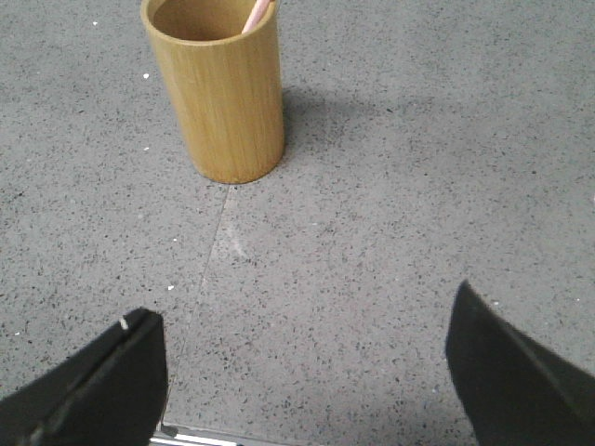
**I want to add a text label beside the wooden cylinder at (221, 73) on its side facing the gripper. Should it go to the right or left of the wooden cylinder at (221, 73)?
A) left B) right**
B)

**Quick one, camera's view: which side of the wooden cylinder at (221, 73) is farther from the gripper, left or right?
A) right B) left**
B)

